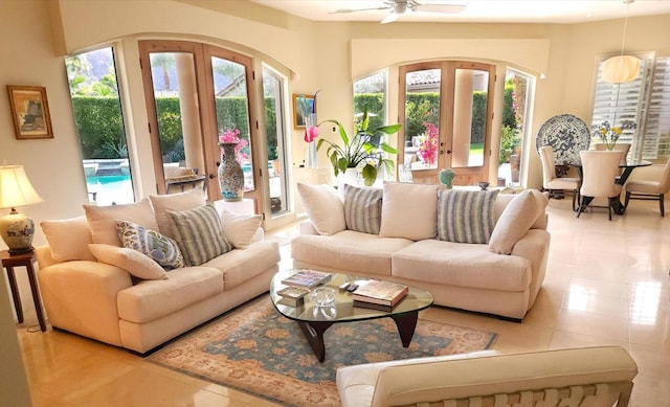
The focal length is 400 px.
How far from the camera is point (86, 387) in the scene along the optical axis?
2.39 m

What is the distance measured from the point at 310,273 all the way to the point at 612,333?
218cm

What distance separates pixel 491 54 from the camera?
691 cm

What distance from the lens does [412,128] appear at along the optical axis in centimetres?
710

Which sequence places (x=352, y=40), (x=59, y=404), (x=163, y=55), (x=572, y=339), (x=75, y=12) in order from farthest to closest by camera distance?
(x=352, y=40) > (x=163, y=55) > (x=75, y=12) > (x=572, y=339) > (x=59, y=404)

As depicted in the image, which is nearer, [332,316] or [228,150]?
[332,316]

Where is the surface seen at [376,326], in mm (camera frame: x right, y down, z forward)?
(309, 925, 3000)

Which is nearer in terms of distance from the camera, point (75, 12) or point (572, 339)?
point (572, 339)

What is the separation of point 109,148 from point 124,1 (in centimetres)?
138

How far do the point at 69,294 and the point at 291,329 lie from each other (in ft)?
5.19

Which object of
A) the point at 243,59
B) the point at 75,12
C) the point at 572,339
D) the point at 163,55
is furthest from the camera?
the point at 243,59

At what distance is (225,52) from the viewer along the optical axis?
5.02m

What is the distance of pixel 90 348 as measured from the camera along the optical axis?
2.82 metres

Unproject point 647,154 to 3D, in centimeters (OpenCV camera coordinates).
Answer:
(543, -85, 696)

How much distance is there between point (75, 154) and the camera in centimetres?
360

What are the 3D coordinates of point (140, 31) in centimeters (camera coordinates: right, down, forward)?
(-189, -167, 391)

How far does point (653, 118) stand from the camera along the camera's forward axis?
22.4 ft

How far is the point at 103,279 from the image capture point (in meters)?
2.64

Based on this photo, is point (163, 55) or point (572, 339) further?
point (163, 55)

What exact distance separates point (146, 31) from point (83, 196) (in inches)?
67.4

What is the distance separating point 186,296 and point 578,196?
6698 millimetres

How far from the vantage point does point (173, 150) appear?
14.8 ft

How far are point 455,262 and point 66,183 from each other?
3.38 m
